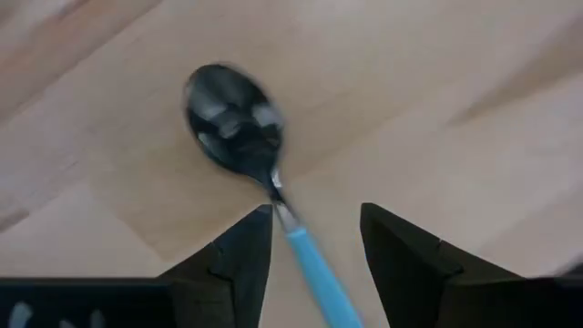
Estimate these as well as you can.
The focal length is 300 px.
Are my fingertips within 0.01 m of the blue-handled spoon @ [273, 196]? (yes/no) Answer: No
